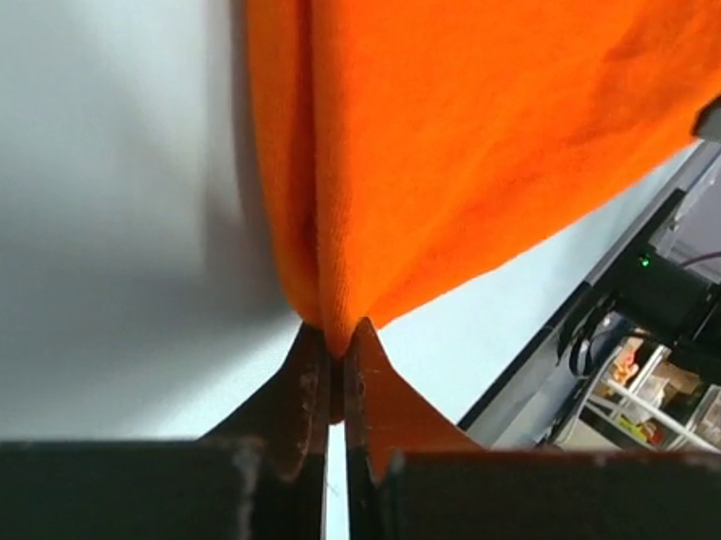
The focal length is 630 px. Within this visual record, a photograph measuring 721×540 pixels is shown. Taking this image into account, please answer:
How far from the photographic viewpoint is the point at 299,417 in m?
0.09

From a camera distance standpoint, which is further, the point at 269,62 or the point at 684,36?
the point at 684,36

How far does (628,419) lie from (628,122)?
4.40m

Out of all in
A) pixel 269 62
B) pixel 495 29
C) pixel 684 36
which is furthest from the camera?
pixel 684 36

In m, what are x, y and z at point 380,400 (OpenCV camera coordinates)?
(0.003, 0.019, 0.096)

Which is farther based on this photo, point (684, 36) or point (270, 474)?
point (684, 36)

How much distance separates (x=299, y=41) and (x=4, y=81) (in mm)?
46

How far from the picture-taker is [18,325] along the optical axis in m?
0.09

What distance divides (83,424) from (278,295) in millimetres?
49

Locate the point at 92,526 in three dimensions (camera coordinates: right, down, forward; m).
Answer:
(-0.014, 0.013, 0.032)

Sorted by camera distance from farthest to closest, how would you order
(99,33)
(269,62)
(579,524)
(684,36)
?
(684,36) → (269,62) → (99,33) → (579,524)

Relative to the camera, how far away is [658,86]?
0.736 feet

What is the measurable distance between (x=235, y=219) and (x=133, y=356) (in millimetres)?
31

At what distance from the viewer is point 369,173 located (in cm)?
13.2

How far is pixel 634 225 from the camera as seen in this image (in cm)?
50.5

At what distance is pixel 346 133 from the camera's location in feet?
0.40

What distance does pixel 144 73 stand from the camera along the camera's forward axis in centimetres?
8.4

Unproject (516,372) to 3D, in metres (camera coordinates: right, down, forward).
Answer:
(0.109, 0.070, 0.447)

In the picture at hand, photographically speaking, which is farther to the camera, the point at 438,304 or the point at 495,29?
the point at 438,304

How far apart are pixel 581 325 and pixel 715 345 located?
0.334 ft

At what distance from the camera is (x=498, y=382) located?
0.43 m

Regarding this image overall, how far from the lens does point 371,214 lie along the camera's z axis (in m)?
0.14

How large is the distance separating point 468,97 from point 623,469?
0.12 meters
